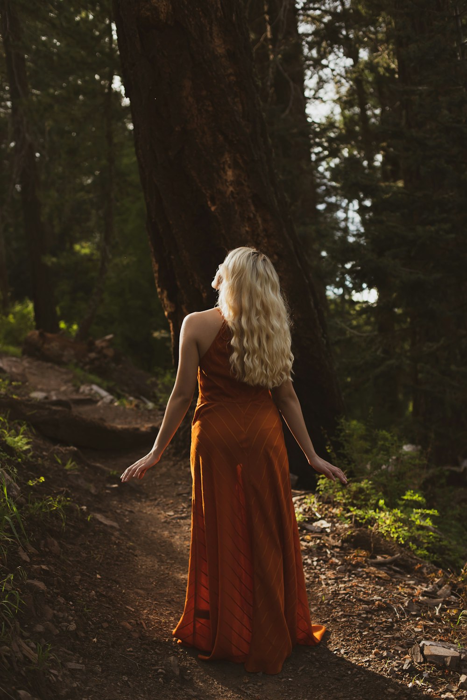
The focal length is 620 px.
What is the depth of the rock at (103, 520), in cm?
519.1
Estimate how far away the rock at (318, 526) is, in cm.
545.1
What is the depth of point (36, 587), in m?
3.41
